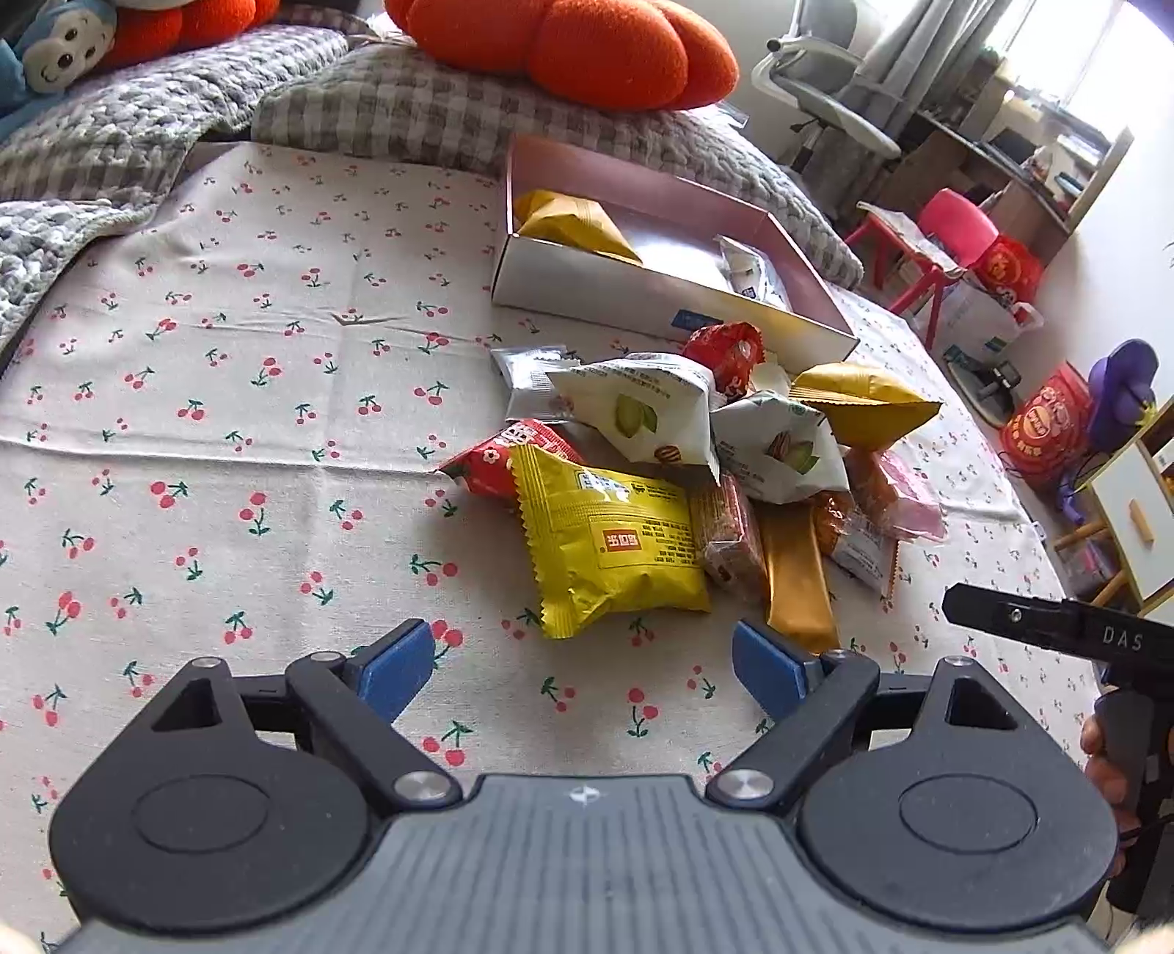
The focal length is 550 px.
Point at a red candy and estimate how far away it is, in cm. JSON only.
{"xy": [726, 353], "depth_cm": 25.9}
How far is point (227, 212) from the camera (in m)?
0.275
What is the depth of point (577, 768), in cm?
17.1
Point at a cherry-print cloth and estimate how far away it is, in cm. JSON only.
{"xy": [220, 410], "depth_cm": 20.2}
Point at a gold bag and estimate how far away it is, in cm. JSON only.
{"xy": [866, 404], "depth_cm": 23.0}
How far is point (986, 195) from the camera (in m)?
1.292
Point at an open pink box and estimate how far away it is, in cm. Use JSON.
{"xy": [660, 287], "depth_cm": 29.7}
